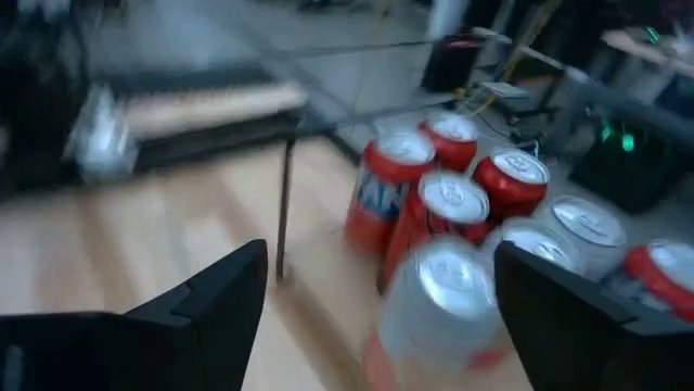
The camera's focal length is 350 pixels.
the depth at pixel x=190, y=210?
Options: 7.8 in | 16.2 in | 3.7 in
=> 16.2 in
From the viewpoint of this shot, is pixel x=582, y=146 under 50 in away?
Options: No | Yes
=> No
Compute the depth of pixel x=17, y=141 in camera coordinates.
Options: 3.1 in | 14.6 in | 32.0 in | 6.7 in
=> 14.6 in
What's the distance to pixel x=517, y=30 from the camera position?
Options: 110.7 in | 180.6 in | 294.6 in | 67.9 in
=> 110.7 in
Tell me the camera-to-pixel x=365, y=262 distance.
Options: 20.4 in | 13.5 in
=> 13.5 in
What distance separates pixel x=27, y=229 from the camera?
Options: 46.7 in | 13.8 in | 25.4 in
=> 13.8 in
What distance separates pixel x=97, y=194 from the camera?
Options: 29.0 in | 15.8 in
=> 15.8 in
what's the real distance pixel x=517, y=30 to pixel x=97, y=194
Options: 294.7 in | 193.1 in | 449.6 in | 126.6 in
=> 126.6 in
